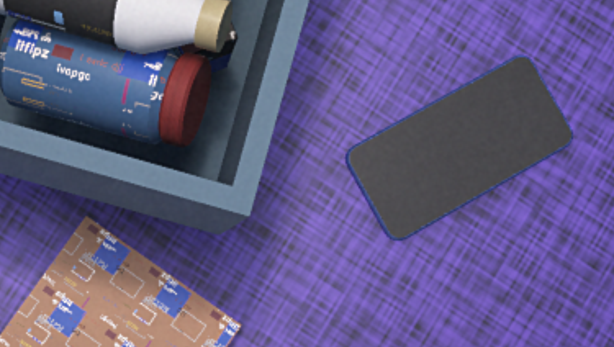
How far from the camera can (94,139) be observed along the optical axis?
725mm

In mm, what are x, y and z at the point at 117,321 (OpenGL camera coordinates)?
(-129, -101, -696)

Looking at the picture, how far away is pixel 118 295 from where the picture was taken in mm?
698

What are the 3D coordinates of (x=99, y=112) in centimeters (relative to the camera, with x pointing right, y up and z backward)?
(-12.3, 3.7, -60.8)

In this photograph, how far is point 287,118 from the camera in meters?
0.751

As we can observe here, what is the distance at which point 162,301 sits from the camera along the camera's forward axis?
27.66 inches

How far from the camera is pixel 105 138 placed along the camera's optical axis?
726 mm

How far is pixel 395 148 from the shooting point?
752 mm

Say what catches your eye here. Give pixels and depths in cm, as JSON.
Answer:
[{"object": "phone", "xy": [459, 148], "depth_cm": 75.9}]

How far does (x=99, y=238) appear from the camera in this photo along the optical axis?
27.57 inches

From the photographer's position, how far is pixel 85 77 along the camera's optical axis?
602mm
